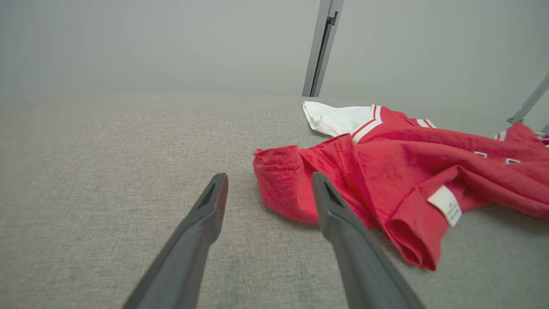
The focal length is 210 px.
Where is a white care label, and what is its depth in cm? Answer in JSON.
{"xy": [443, 200], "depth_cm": 18.6}
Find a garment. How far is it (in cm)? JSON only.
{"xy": [410, 158], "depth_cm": 20.1}
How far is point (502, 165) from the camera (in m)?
0.195
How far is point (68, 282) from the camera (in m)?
0.131
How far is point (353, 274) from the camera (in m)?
0.063
